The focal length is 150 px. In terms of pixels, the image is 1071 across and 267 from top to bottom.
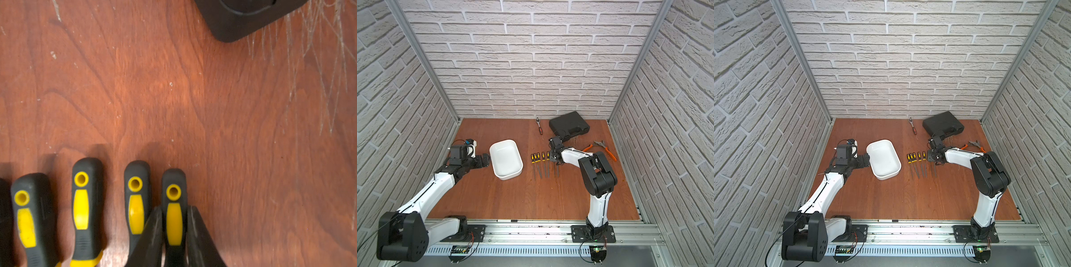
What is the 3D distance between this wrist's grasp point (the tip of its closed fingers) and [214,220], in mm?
24

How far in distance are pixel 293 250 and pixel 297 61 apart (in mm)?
121

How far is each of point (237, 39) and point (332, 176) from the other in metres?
0.11

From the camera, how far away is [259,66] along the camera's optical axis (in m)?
0.11

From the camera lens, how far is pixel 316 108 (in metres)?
0.10

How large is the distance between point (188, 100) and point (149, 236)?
7.8cm

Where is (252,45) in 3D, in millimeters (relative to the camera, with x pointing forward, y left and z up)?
(107, -53, 59)

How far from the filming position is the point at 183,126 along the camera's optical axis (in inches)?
4.11

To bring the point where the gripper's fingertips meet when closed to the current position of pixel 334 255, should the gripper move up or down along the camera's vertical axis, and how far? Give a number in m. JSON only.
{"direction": "down", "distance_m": 0.025}

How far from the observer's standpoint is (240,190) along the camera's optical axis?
3.99 inches

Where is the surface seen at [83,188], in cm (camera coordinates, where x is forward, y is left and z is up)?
(9.0, 5.7, -3.1)

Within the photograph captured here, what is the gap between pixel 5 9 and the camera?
111mm

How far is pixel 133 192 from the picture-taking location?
88mm

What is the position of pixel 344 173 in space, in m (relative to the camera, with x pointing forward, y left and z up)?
(0.103, -0.113, -0.025)

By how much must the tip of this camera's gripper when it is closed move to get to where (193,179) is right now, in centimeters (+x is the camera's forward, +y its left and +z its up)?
(0.6, -1.0, 2.1)

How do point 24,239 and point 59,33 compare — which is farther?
point 59,33

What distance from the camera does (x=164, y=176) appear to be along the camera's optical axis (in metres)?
0.09

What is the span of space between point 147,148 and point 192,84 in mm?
53

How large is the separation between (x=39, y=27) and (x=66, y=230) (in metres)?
0.14

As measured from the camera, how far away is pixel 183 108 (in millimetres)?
105

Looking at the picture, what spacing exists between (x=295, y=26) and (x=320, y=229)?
0.13 metres

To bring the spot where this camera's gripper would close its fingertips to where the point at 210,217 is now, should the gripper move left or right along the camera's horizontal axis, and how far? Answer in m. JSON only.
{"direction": "right", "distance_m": 0.021}

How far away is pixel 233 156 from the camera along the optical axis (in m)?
0.10
